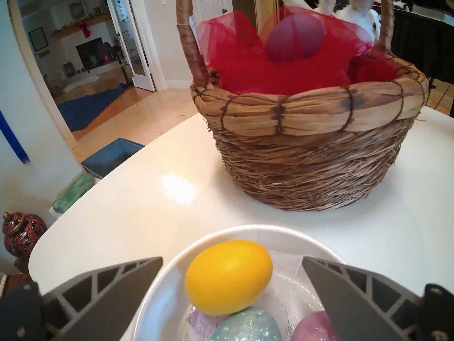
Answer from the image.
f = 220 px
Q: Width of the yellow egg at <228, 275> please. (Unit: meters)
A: Approx. 0.051m
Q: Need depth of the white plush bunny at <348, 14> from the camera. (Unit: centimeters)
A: Approx. 20.1cm
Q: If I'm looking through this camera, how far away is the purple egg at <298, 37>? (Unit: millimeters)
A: Approx. 164mm
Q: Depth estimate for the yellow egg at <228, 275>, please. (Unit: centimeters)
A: Approx. 11.4cm
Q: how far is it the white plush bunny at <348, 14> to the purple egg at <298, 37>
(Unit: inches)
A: Approx. 4.4in
